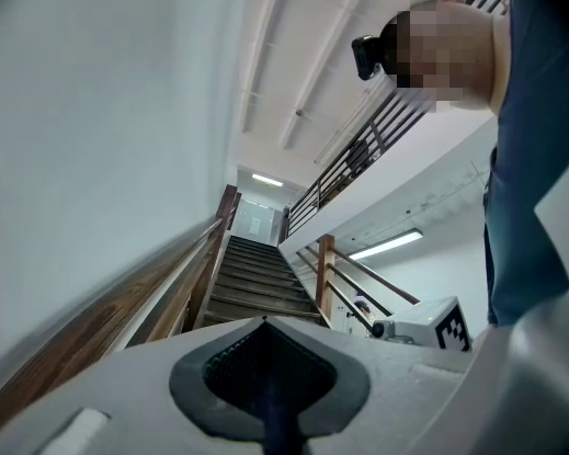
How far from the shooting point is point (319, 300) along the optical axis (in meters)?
1.821

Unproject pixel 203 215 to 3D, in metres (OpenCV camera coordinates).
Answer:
(-0.594, -0.095, 1.130)

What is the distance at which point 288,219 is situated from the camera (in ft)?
13.795

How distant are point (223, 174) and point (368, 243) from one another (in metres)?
2.462

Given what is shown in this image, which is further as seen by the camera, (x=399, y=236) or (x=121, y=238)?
(x=399, y=236)

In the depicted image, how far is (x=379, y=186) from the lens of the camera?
1.428 m

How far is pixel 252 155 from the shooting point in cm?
473.3

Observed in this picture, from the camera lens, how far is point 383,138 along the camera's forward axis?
5.400ft

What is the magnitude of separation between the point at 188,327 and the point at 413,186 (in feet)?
7.503

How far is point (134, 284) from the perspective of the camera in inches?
10.21

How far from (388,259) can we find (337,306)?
1.406 meters

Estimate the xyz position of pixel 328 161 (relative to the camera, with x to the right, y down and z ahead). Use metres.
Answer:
(1.445, -2.149, 5.214)

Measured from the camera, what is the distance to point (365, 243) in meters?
2.669

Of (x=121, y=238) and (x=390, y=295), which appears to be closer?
(x=121, y=238)

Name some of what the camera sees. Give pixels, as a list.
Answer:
- handrail (104, 327)

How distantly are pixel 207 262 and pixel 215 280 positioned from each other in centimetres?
25.4

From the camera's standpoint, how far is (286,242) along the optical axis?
135.25 inches

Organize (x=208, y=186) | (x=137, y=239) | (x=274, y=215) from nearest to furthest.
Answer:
(x=137, y=239) → (x=208, y=186) → (x=274, y=215)
